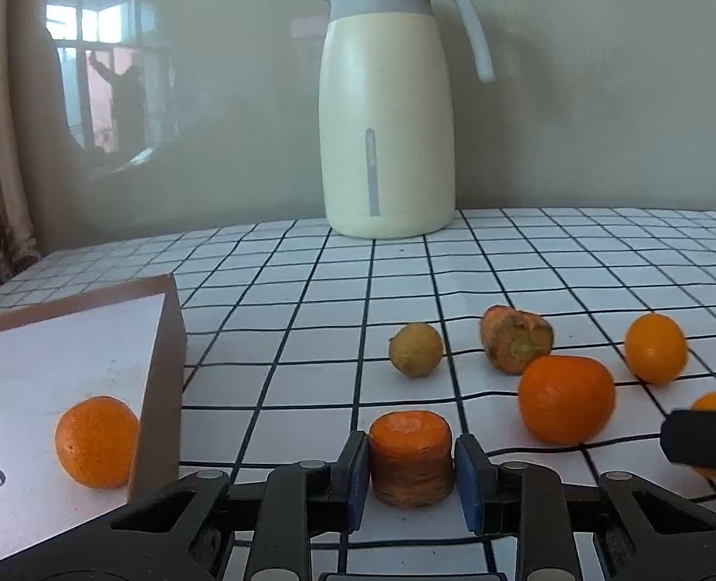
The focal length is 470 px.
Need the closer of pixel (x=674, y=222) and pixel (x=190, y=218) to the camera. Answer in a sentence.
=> Between pixel (x=674, y=222) and pixel (x=190, y=218), the one that comes first in depth is pixel (x=674, y=222).
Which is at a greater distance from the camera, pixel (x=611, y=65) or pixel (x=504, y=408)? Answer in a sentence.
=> Out of pixel (x=611, y=65) and pixel (x=504, y=408), the one further from the camera is pixel (x=611, y=65).
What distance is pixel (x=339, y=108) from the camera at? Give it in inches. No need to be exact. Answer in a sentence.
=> In this image, the depth of pixel (x=339, y=108) is roughly 16 in.
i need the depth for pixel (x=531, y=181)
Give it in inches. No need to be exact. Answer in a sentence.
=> Along the camera's viewing axis, pixel (x=531, y=181) is 21 in out.
